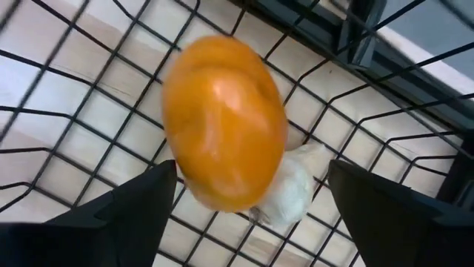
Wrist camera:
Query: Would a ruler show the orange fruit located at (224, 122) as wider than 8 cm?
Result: no
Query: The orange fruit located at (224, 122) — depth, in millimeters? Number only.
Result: 95
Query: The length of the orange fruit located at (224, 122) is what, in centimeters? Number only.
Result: 8.2
